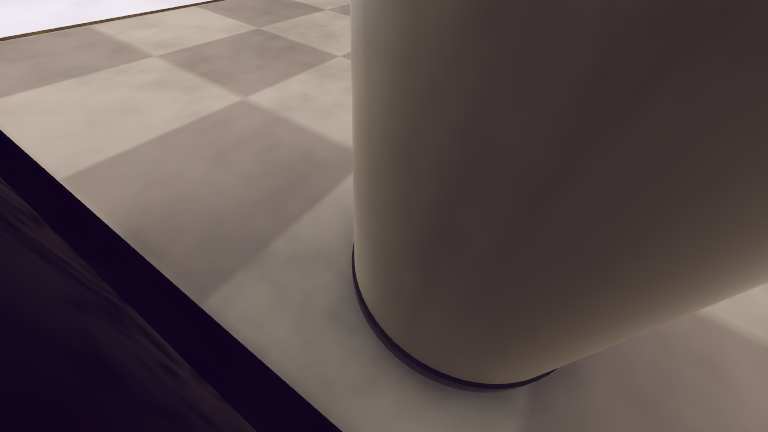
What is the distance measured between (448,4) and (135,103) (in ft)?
2.141

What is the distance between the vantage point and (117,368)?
6.1 cm

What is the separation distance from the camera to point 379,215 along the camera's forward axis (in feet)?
0.487

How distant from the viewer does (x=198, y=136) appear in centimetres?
44.7

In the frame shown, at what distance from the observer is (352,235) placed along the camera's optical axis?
34.0 centimetres

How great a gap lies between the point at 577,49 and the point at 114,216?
1.515ft

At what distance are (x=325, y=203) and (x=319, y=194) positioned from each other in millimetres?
20

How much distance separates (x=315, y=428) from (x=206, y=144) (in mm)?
445

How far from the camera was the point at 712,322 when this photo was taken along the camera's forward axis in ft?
0.983

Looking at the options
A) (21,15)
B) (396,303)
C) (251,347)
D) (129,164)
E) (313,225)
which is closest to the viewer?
(396,303)

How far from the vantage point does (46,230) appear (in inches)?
5.67

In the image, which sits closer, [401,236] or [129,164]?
[401,236]

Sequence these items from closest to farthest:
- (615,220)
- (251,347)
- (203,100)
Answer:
(615,220)
(251,347)
(203,100)

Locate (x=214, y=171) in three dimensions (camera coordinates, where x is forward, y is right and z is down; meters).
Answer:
(0.396, -0.246, -0.065)

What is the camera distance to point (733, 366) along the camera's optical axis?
0.271 metres

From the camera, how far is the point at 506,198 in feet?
0.280

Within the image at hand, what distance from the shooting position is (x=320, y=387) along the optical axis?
0.234m

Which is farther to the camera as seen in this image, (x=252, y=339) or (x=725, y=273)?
(x=252, y=339)

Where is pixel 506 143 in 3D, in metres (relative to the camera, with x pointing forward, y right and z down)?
(0.075, 0.034, -0.020)

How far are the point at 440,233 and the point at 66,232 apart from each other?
27.1cm

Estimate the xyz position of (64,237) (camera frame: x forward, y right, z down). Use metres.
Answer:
(0.172, -0.201, 0.014)

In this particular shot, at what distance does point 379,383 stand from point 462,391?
7.3 centimetres

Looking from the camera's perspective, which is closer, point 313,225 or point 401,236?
point 401,236
